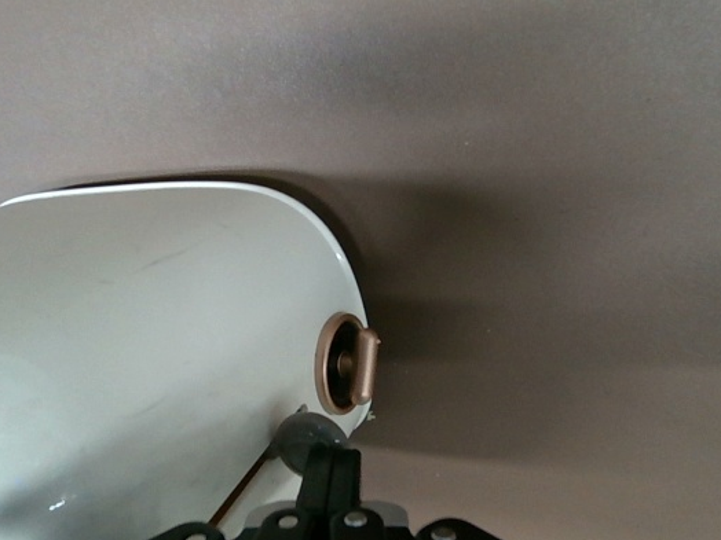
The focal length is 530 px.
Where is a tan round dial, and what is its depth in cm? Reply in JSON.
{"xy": [344, 364], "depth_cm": 20.6}
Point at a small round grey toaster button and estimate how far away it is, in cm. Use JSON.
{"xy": [303, 434], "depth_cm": 16.0}
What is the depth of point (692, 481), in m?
0.22
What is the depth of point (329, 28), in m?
0.20
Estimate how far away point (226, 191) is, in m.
0.22
